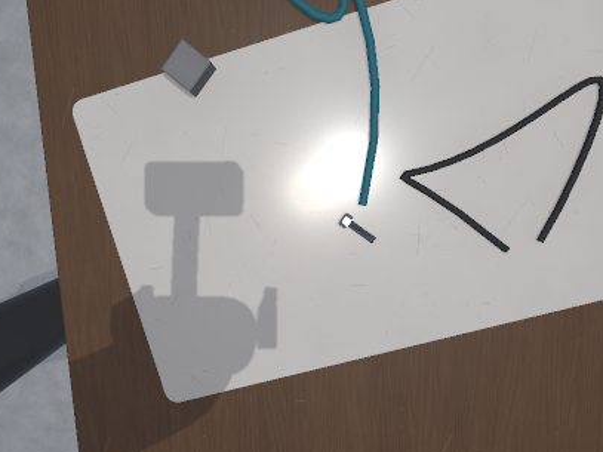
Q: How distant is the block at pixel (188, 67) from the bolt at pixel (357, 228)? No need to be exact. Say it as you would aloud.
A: Seventeen centimetres.
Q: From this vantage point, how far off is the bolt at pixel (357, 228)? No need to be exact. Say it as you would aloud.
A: Thirty-seven centimetres.
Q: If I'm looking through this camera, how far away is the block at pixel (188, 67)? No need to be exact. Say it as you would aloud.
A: Thirty-three centimetres.
